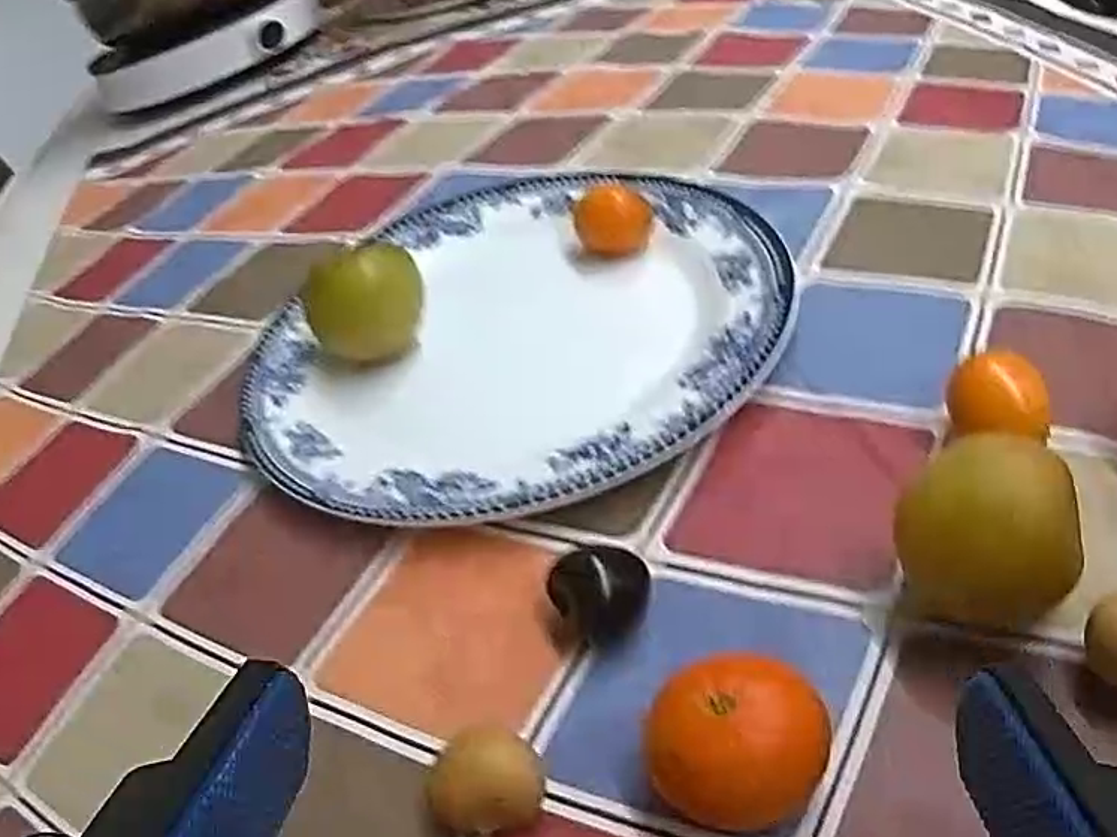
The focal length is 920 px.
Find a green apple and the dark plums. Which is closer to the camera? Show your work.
Green apple: at (364, 304), depth: about 33.6 cm
Dark plums: at (600, 592), depth: about 23.1 cm
Comparison: 23.1 < 33.6
Closer: dark plums
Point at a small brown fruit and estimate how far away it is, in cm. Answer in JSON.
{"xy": [483, 774], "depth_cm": 19.3}
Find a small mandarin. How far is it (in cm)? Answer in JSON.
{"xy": [610, 218], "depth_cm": 37.2}
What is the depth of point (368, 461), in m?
0.301
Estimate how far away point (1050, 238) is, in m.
0.353
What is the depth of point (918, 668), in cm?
21.8
